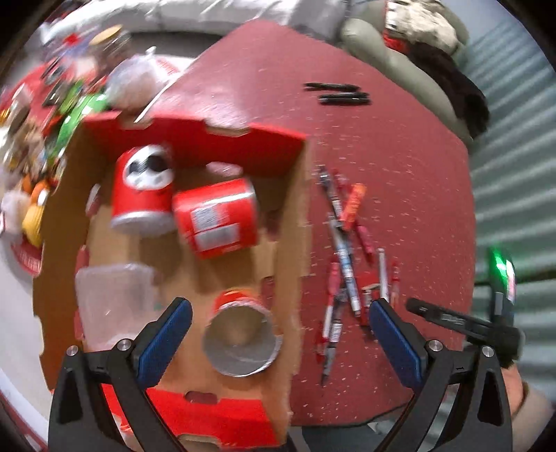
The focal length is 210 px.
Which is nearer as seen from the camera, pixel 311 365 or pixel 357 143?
pixel 311 365

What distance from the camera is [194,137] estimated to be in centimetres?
17.7

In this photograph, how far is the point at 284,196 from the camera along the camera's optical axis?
0.234m

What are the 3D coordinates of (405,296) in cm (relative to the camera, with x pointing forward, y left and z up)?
(28.5, -19.7, -9.2)

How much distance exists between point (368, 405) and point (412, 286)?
0.677 feet

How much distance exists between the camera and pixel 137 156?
0.153 metres

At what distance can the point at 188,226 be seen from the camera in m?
0.160

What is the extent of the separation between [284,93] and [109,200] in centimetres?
29.9

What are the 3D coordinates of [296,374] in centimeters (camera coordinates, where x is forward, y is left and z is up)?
(22.6, -2.0, -16.9)

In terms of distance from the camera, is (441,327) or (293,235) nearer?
(293,235)

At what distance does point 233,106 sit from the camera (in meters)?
0.263

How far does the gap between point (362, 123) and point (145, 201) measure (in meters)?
0.354

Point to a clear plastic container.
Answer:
(110, 306)

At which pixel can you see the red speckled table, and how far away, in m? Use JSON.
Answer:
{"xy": [399, 156], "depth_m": 0.333}

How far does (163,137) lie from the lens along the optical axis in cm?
17.1

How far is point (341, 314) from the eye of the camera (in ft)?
0.824

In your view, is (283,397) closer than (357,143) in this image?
Yes

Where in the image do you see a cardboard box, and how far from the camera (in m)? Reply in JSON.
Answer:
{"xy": [295, 222], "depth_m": 0.184}

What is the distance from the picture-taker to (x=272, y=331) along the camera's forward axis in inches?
6.65

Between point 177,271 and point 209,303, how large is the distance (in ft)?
0.158
